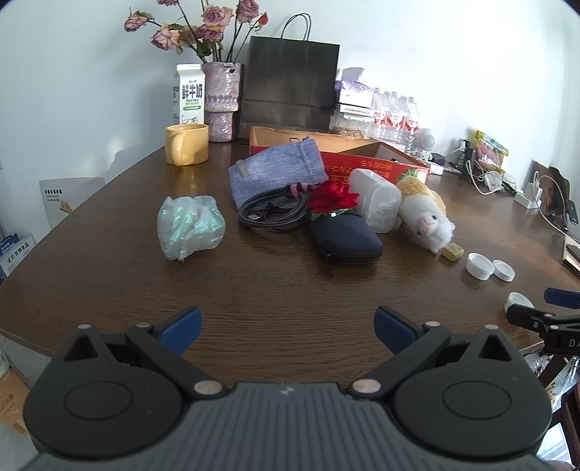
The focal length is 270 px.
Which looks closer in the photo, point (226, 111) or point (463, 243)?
point (463, 243)

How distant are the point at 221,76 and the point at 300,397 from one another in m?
0.768

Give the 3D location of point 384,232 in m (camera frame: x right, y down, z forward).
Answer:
(0.126, -0.013, 0.341)

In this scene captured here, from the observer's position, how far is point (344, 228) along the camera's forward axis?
28.5 centimetres

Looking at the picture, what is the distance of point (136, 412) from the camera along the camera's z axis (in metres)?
0.044

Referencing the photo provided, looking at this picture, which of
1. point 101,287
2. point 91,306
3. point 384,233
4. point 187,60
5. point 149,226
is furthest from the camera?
point 187,60

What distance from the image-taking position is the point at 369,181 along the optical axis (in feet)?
1.083

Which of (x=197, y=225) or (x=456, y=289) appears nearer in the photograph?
(x=197, y=225)

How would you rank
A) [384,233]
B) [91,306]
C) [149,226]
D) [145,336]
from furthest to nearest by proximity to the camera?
1. [384,233]
2. [149,226]
3. [91,306]
4. [145,336]

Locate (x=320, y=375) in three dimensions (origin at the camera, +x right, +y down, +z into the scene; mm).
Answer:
(21, 89, 164)

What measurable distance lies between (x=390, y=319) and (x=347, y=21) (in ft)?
2.978

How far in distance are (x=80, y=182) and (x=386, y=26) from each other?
128.1 centimetres

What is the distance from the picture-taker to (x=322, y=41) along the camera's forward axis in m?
0.671

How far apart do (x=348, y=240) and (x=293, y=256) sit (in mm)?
59

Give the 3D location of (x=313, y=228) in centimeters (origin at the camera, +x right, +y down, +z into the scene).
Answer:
(2.7, -1.5, 29.3)

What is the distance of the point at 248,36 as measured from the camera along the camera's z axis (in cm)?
64.4

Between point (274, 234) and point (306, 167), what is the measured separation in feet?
0.450

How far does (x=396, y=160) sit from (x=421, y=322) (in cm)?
44.8

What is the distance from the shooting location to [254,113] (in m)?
0.697

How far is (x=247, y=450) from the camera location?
0.128ft

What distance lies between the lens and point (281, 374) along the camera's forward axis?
0.163 meters

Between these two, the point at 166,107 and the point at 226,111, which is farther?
the point at 166,107

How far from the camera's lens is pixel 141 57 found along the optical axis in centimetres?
64.9
